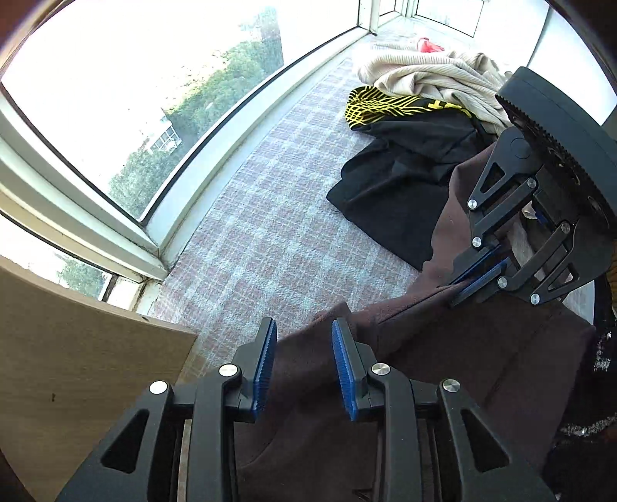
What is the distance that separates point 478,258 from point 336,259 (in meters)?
0.156

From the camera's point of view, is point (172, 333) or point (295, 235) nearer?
point (172, 333)

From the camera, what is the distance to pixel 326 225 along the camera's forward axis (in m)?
0.271

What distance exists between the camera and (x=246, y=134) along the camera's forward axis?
0.314m

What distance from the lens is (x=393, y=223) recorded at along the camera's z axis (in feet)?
0.812

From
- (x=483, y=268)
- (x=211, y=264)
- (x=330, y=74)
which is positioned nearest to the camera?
(x=483, y=268)

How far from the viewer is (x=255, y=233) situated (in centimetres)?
27.5

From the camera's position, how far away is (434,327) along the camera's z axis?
0.530ft

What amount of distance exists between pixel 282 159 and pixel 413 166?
0.171 m

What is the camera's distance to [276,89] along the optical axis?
13.46 inches

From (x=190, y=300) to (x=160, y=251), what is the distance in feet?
0.254

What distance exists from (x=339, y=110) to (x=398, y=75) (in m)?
0.120

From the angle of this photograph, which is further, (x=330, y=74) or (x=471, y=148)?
(x=330, y=74)

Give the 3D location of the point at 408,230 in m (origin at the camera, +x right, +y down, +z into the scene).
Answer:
(0.115, -0.034, 0.244)

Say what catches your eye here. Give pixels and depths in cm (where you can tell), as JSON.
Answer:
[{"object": "wooden panel", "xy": [77, 379]}, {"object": "dark brown garment", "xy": [444, 347], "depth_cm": 15.9}, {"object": "black garment", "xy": [400, 185], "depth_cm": 24.9}]

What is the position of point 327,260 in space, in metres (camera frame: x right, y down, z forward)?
(0.025, -0.001, 0.261)

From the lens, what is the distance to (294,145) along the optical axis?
30.4 centimetres

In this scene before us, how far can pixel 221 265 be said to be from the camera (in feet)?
0.873
